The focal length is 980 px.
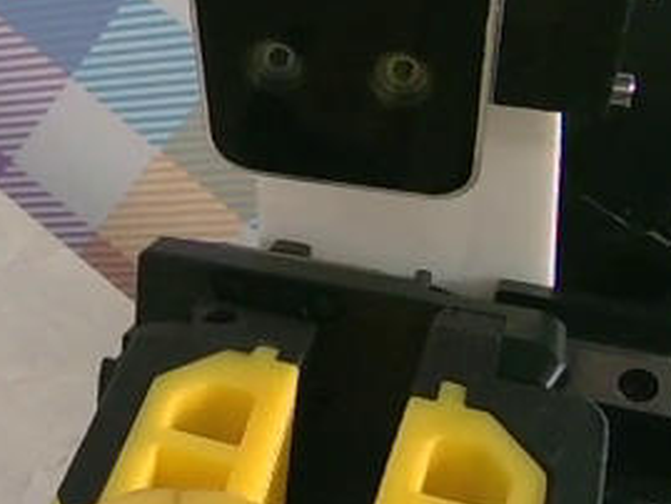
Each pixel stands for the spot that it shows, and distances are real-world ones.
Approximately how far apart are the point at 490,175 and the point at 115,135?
24.33 inches

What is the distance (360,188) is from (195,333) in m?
0.035

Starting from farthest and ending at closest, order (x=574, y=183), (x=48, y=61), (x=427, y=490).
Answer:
(x=48, y=61)
(x=574, y=183)
(x=427, y=490)

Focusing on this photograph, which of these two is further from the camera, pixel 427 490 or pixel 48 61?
pixel 48 61

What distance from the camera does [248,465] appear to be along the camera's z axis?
0.422 feet

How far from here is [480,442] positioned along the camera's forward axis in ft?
0.435

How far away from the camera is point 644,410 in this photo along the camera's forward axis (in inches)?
6.63

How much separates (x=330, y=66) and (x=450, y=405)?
0.050 meters

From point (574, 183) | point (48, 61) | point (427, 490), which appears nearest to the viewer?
point (427, 490)

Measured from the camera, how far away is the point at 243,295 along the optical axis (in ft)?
0.533

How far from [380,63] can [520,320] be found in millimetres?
45

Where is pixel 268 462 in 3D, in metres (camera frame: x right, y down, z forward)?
(-0.009, 0.027, 0.130)

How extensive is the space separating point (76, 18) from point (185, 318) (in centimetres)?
60.0

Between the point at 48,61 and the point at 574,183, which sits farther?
the point at 48,61

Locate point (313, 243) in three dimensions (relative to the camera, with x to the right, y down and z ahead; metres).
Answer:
(-0.004, -0.002, 0.175)

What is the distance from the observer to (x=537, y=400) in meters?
0.139

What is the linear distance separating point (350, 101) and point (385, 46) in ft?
0.037

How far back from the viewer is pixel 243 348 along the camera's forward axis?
0.148 metres

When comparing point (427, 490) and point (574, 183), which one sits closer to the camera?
point (427, 490)

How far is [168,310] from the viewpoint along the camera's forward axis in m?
0.165

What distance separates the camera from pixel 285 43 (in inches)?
5.56

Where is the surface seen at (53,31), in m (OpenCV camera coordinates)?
(-0.214, -0.168, 0.715)

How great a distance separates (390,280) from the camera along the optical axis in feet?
0.534
